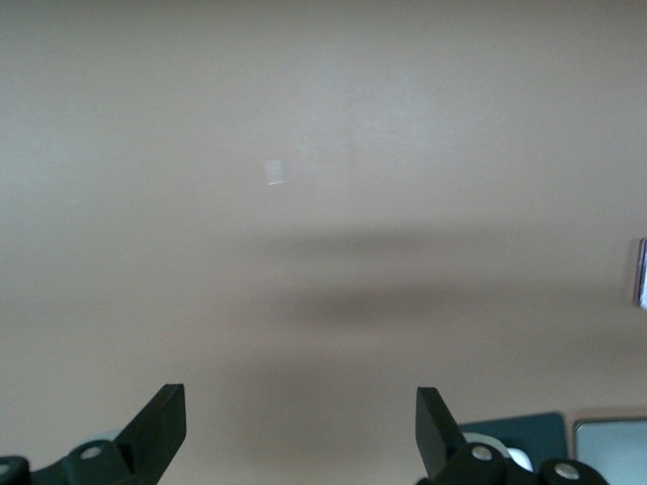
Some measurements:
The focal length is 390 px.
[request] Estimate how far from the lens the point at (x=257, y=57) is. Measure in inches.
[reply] around 18.4 inches
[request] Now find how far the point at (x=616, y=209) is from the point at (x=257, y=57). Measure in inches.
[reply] around 18.3 inches
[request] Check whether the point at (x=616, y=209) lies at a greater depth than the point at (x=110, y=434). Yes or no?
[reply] no
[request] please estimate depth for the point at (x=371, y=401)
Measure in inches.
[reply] around 21.1 inches
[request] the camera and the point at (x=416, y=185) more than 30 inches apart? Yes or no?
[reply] no
